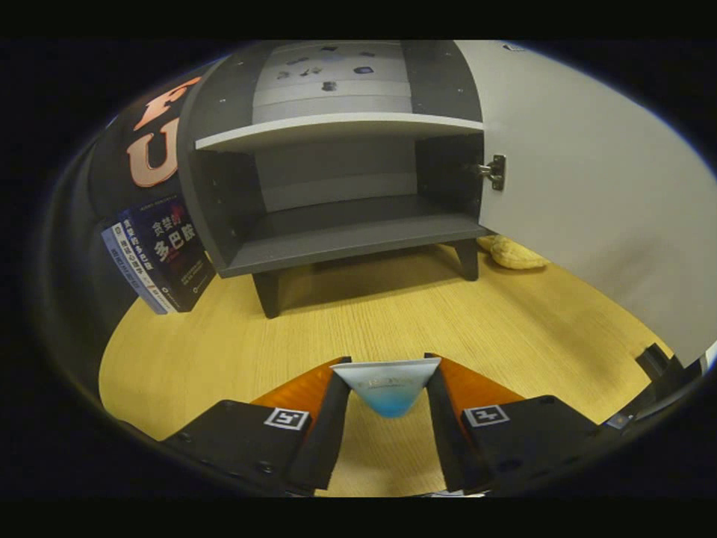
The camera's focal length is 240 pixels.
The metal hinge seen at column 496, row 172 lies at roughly twenty-eight centimetres from the camera.
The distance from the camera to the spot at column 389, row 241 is thirty-three centimetres.
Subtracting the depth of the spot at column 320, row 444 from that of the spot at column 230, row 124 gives twenty-six centimetres.
